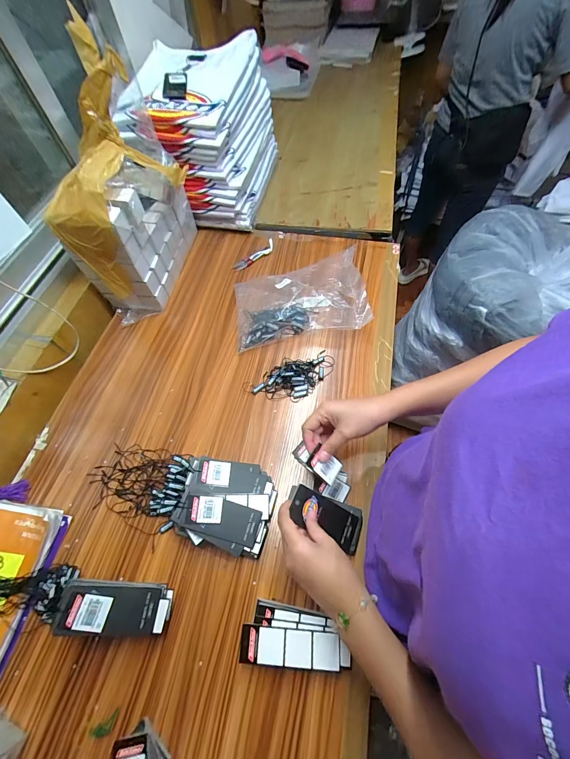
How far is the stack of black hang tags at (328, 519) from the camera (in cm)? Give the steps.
Endpoints: (288, 499), (361, 530)
Real size ≈ 11.1 cm
Size in pixels = √((361 - 288)² + (530 - 499)²) = 79 px
Focal length ≈ 310 px
Depth = focal length × real size / size in pixels = 310 × 11.1 / 79 = 43.6 cm
